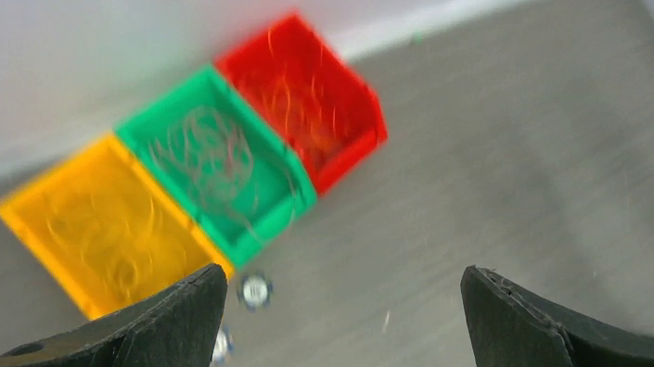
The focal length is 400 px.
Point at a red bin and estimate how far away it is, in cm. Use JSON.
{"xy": [312, 98], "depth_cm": 51.5}
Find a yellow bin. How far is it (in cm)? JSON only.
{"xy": [118, 243], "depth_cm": 43.6}
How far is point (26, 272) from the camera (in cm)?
41.9
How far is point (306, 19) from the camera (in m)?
0.487
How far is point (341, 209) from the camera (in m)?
0.505
